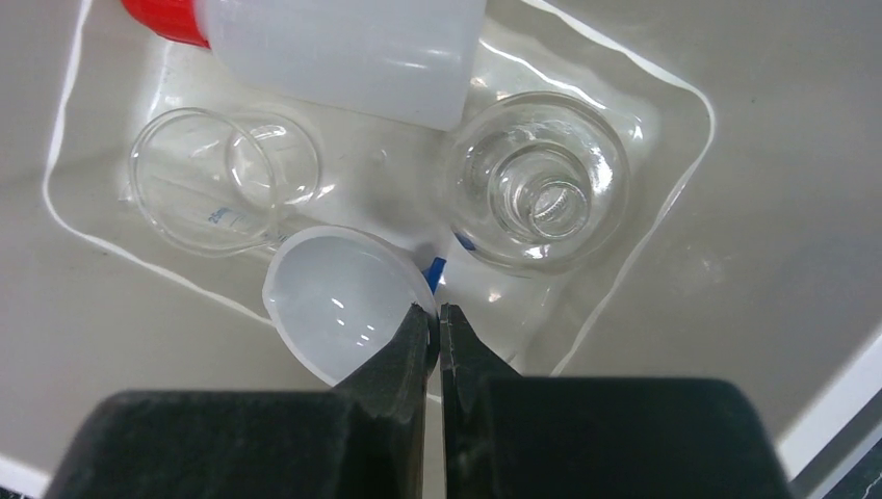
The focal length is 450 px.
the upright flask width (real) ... 82 mm
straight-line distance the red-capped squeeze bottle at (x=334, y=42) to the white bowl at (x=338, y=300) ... 100 mm
